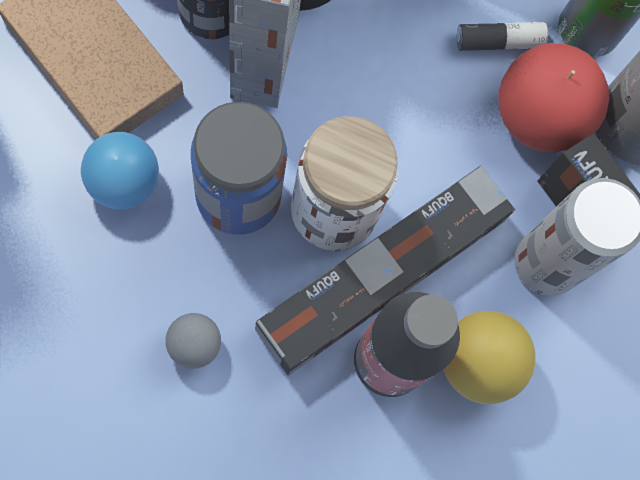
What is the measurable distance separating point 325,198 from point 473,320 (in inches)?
5.62

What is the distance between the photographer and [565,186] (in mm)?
764

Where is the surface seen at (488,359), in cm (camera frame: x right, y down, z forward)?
(11.5, 8.2, 69.6)

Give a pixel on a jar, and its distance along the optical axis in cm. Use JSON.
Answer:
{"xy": [238, 167], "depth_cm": 66.3}

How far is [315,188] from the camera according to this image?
0.664 m

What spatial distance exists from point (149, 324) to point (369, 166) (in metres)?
0.209

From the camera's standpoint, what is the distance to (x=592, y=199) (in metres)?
0.658

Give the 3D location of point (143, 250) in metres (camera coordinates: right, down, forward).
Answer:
(-0.132, 0.008, 0.762)

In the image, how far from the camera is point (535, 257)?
729mm

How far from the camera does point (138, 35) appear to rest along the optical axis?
77.8cm

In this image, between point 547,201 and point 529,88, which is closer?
point 529,88

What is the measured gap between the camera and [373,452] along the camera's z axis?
73.8 centimetres

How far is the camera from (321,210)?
682 millimetres

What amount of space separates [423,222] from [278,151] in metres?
0.138

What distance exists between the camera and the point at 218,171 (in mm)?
662

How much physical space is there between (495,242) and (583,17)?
0.187 meters

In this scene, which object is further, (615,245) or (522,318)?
(522,318)

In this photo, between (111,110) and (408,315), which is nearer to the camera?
(408,315)
